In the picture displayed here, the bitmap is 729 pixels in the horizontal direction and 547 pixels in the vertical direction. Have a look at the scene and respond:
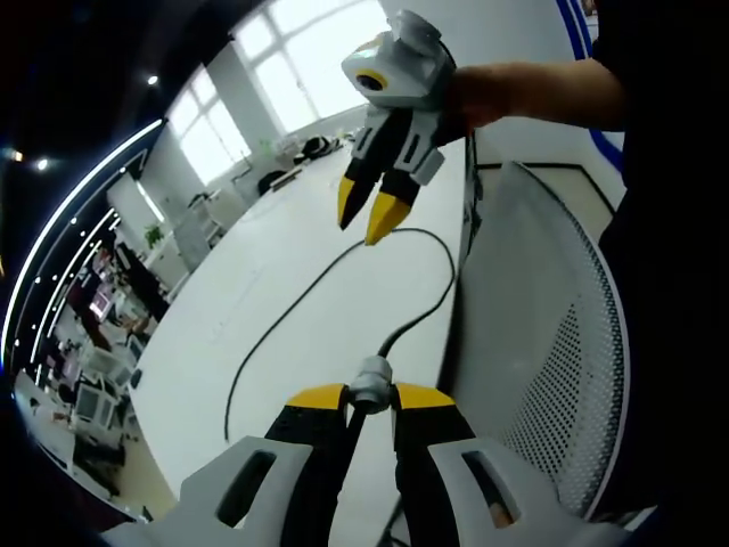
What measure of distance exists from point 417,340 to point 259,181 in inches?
61.20

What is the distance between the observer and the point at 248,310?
0.58 meters

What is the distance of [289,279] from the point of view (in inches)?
23.81

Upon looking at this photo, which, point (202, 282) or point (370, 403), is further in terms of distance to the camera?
point (202, 282)

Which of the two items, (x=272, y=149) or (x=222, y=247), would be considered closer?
(x=222, y=247)

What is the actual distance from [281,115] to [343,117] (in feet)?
2.56

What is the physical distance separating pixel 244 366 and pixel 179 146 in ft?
14.61

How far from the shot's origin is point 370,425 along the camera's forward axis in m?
0.29

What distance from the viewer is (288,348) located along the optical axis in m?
0.45

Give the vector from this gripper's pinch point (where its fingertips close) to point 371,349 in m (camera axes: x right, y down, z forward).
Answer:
(0.003, 0.062, 0.269)

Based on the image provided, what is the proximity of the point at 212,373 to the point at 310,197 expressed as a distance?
2.513 ft

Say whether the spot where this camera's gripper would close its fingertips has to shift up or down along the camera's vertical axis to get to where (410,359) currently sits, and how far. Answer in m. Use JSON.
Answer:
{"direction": "down", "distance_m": 0.069}

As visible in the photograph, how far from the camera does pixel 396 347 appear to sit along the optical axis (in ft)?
1.22

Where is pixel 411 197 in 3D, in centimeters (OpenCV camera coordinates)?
(3.5, -6.2, 18.3)

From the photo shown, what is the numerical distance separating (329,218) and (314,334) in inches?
16.86

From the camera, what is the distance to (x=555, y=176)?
159.5cm

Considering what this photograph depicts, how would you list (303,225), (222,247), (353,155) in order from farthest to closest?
(222,247), (303,225), (353,155)

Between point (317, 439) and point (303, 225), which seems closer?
point (317, 439)

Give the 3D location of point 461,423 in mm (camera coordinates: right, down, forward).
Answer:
(34, 54, 71)

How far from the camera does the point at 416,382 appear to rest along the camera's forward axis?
318 millimetres

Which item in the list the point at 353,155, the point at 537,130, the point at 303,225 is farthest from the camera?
the point at 537,130

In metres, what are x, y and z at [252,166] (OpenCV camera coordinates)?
(-1.550, -1.461, 2.730)

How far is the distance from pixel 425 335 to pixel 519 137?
2296 millimetres

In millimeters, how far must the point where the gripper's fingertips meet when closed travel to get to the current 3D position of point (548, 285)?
160

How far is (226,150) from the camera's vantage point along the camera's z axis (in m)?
2.67

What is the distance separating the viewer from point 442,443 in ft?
0.20

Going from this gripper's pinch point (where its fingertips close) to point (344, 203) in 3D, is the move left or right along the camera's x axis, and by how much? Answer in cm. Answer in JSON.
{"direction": "left", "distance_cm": 2.5}
